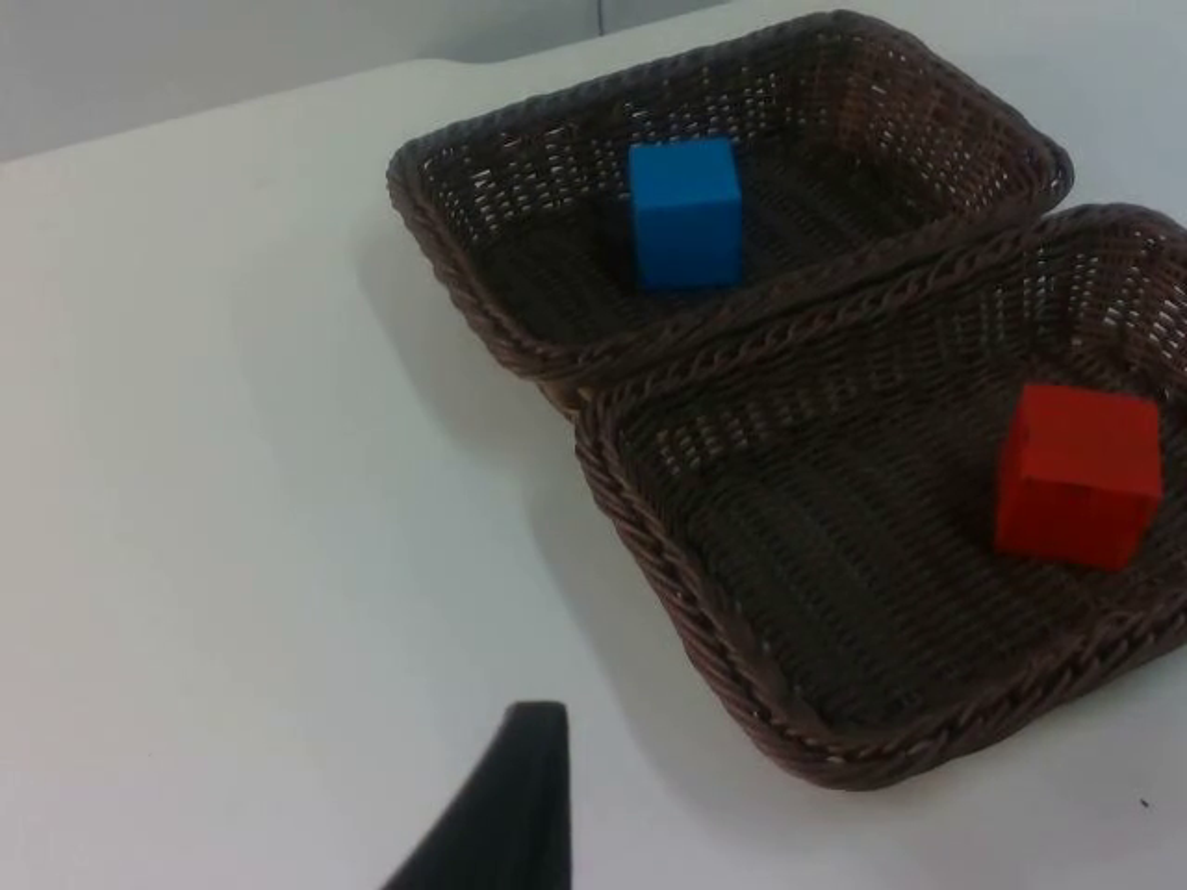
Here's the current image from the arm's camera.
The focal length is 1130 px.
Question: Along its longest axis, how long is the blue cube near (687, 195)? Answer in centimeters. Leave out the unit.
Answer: 7.1

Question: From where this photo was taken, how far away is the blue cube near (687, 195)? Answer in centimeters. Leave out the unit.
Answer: 52.9

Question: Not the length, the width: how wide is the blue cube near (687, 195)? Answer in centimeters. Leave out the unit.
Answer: 5.0

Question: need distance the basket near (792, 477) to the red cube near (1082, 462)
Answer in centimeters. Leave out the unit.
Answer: 11.6

